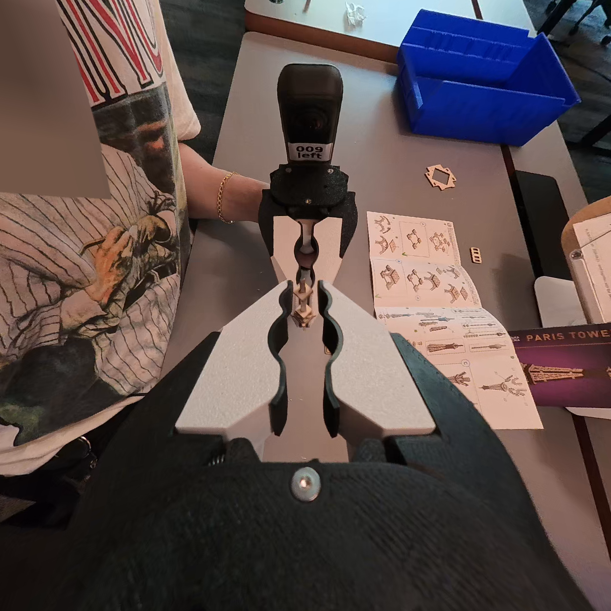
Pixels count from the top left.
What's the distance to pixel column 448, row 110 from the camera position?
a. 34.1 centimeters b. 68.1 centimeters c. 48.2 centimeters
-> c.
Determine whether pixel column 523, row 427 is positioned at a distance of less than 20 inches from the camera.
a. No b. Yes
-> b.
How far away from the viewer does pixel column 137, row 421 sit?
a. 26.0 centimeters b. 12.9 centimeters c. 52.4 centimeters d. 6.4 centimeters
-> d.
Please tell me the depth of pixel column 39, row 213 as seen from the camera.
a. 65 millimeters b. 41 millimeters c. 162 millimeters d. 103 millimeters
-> c.
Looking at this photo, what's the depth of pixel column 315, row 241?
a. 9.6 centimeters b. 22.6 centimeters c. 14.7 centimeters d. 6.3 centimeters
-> b.
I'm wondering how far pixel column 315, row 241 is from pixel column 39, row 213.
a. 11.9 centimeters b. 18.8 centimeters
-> b.
